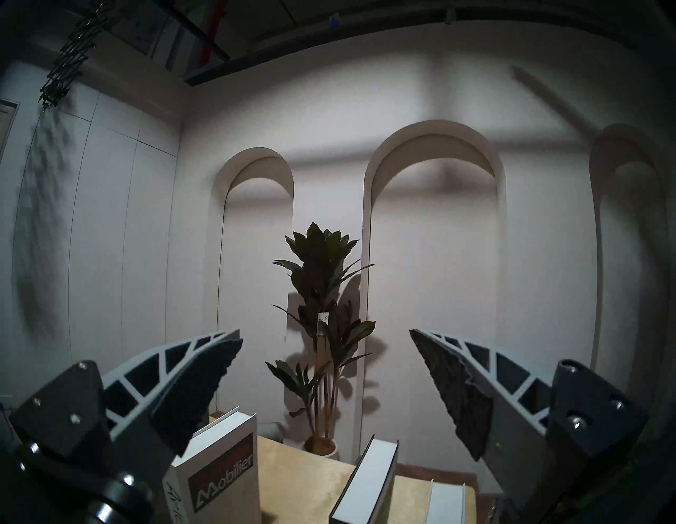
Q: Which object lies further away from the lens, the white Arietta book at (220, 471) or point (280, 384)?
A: Point (280, 384)
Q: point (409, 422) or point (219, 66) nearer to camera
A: Point (409, 422)
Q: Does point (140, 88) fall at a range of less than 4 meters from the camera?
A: Yep
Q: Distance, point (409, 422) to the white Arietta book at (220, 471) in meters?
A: 1.58 meters
